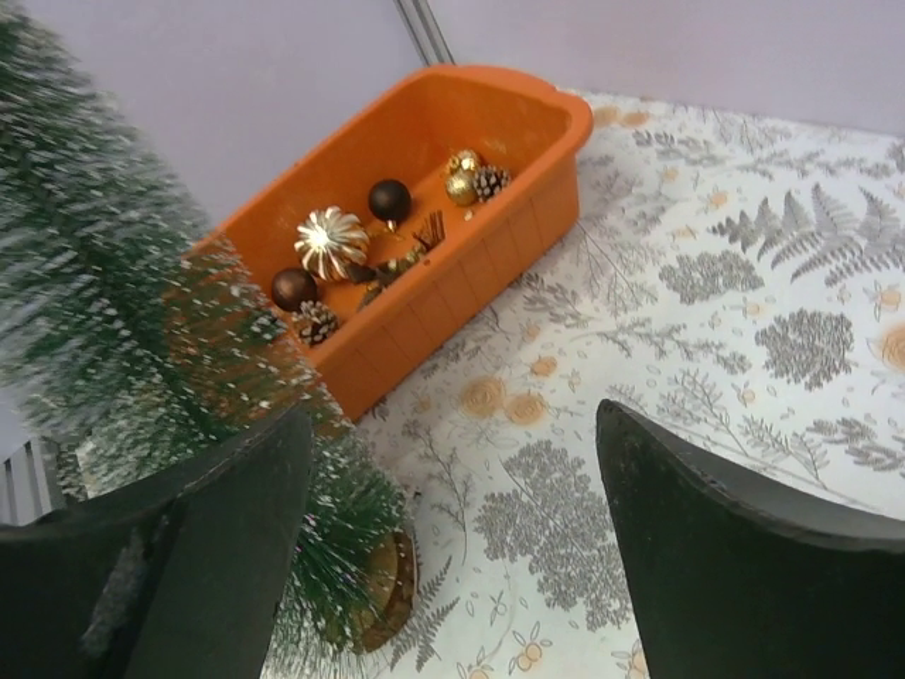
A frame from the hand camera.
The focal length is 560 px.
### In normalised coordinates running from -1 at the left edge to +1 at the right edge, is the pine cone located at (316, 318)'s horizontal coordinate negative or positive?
negative

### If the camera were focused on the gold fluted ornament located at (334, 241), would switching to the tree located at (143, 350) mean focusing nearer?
yes

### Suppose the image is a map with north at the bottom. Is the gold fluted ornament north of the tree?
no

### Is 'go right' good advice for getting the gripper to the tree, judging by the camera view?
no

